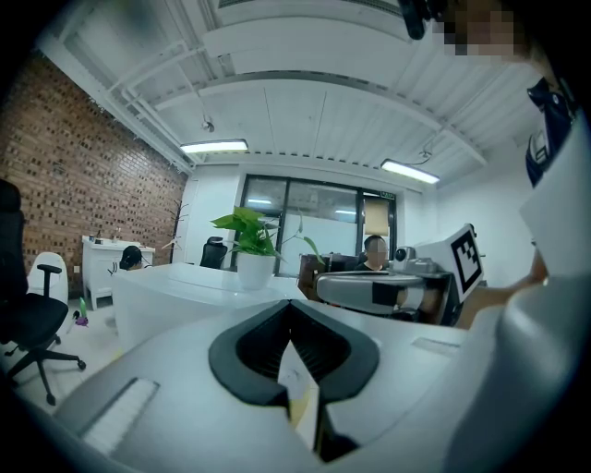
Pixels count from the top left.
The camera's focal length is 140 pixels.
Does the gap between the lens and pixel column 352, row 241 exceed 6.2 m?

No.

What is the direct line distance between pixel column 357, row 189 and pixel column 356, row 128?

1.55 m.

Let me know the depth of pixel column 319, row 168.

2.65 m.

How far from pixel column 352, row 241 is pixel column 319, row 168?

1.72 m.

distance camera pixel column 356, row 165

2.66 m.

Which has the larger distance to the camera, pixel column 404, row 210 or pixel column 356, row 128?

Pixel column 404, row 210.

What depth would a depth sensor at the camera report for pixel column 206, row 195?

2.70 m.

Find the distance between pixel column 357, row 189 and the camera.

3.08 m.

